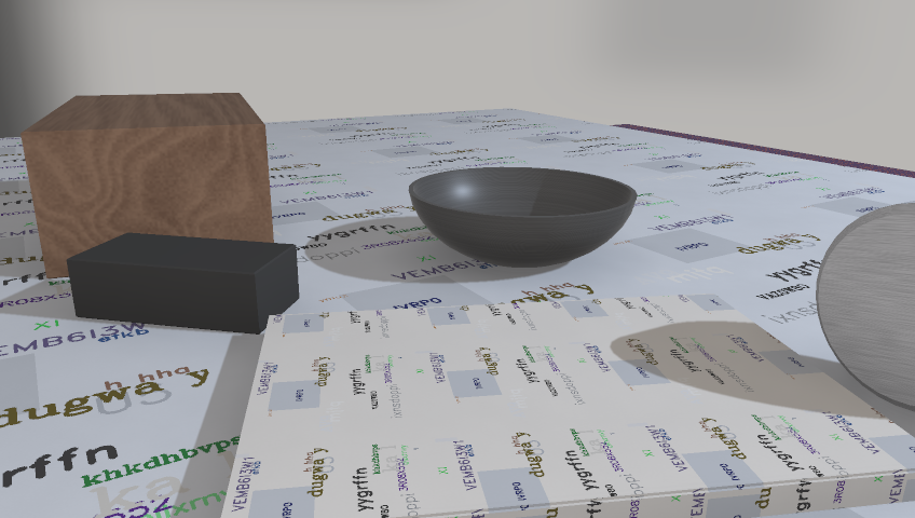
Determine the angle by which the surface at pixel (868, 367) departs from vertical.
0 degrees

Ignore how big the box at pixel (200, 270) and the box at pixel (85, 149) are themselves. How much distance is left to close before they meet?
1.1 in

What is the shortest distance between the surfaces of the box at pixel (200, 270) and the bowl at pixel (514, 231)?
3.4 in

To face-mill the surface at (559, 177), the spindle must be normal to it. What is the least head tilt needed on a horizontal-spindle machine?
14 degrees

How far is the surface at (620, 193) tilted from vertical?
15 degrees

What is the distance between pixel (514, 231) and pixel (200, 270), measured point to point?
6.7 in

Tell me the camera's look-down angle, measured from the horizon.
18 degrees

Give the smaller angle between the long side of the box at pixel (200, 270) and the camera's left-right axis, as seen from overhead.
11 degrees

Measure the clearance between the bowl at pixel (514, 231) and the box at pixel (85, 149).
3.5 in

